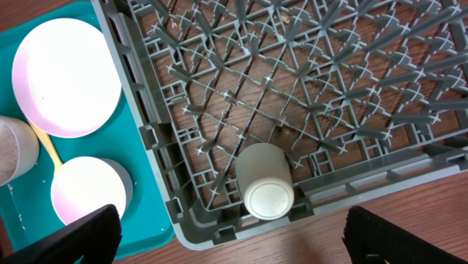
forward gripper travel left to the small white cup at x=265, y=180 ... 13.6cm
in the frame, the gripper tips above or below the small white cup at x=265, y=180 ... below
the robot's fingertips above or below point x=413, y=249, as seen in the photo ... above
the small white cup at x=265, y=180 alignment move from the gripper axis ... 3.5cm right / 8.1cm down
